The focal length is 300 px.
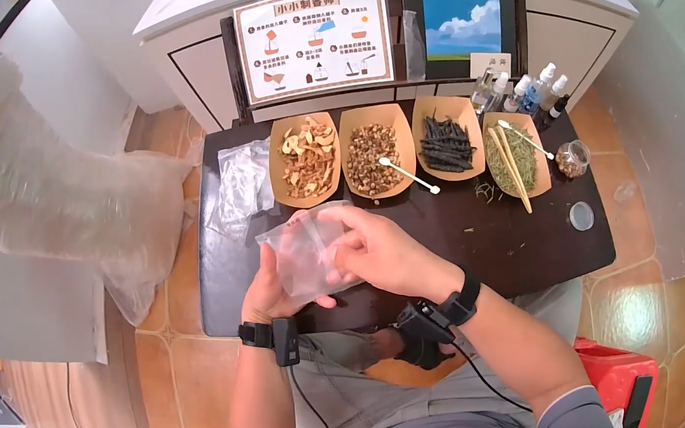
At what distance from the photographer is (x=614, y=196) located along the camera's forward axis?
3.096 ft

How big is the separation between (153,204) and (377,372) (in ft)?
3.205

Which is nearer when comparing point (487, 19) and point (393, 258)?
point (393, 258)

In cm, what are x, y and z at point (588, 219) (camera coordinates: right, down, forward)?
(44.9, 1.5, 42.0)

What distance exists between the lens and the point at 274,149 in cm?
51.5

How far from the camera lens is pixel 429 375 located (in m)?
0.905

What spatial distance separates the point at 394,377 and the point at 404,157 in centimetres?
76.2

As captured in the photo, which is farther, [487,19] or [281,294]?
[487,19]

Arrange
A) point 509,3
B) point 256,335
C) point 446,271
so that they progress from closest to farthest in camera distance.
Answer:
point 446,271 < point 256,335 < point 509,3

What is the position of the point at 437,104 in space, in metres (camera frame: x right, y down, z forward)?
(0.174, -0.203, 0.514)

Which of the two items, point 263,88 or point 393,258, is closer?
point 393,258

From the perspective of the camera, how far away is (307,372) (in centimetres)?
49.8

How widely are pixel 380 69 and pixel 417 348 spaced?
2.220 ft

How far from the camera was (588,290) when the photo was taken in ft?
2.855

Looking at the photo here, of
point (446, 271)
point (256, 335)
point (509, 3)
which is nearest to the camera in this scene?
point (446, 271)

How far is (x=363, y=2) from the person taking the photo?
464mm

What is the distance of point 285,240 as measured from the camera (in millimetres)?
392

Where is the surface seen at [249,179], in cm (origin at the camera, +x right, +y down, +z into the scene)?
(-15.9, -5.8, 49.6)

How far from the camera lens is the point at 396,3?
0.467 meters

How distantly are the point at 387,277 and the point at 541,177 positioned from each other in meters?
0.355

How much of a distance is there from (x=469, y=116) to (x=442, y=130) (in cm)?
5.8

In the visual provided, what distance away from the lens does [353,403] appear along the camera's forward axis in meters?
0.476

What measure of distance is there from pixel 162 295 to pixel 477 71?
4.475 ft
